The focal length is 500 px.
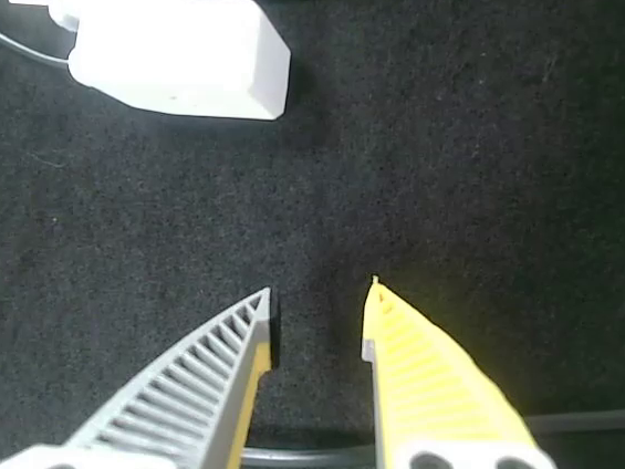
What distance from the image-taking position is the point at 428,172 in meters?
0.165

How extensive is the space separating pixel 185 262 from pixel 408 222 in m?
0.084

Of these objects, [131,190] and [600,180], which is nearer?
[600,180]

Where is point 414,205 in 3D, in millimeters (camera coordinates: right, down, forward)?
(34, -10, 166)

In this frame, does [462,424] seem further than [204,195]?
No

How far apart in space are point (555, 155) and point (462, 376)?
9.0 centimetres

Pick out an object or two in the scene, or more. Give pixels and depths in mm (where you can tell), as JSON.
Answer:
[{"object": "white outlet block", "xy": [180, 56], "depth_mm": 145}, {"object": "black cable", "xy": [302, 451]}]

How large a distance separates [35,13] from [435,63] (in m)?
0.172

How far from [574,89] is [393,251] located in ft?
0.246

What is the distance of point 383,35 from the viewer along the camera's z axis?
172 mm

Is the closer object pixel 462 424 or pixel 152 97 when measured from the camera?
pixel 462 424

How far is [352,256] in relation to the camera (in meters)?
0.171

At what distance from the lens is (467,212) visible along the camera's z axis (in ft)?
0.529

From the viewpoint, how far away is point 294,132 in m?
0.179

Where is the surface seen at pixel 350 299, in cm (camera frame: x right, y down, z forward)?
(1.3, 2.2, 17.0)

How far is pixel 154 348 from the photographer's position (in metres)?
0.189

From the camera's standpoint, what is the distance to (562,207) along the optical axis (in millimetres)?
154

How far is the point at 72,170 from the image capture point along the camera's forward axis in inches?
8.05
